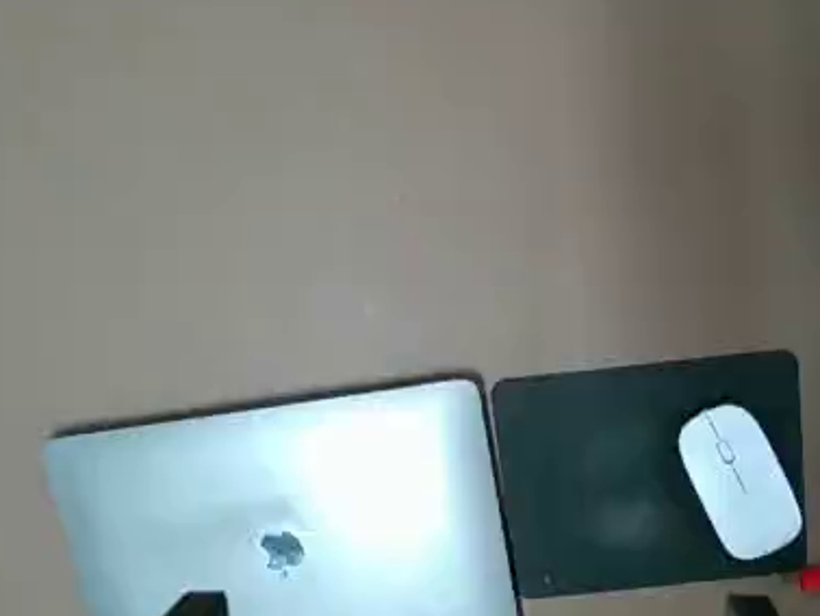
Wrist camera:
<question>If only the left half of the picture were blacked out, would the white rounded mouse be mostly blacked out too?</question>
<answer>No.</answer>
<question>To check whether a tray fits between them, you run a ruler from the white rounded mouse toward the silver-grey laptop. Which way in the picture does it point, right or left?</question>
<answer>Left.</answer>
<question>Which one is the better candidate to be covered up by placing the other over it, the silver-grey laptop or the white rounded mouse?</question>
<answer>The white rounded mouse.</answer>
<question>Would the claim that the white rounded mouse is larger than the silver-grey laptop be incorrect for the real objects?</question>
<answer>Yes.</answer>
